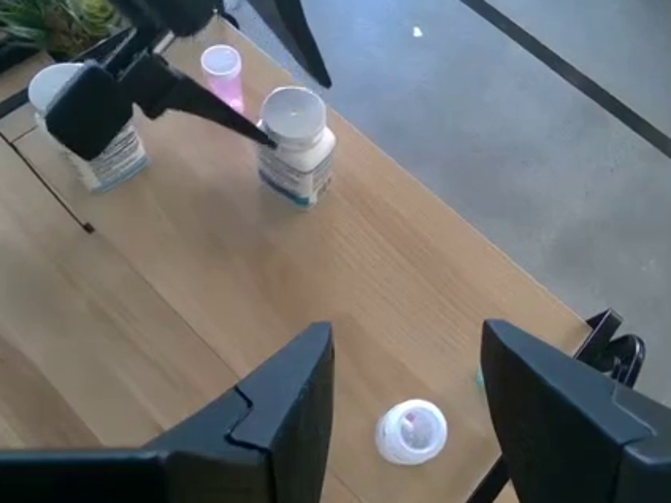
| the spot at pixel (x=194, y=248) vs the spot at pixel (x=110, y=310) nearer | the spot at pixel (x=194, y=248) |
| nearer the camera, the spot at pixel (x=370, y=62) or the spot at pixel (x=371, y=357) | the spot at pixel (x=371, y=357) |
| more remote of the spot at pixel (x=119, y=445) and the spot at pixel (x=48, y=208) | the spot at pixel (x=48, y=208) |
| the spot at pixel (x=67, y=253) camera distance | 516mm |
| d(the spot at pixel (x=48, y=208), the spot at pixel (x=194, y=248)) | 256mm |
| distance between the spot at pixel (x=67, y=253) and the spot at pixel (x=119, y=445) | 193mm |
| est. distance the spot at pixel (x=370, y=62) to the spot at pixel (x=110, y=310) | 1479mm |
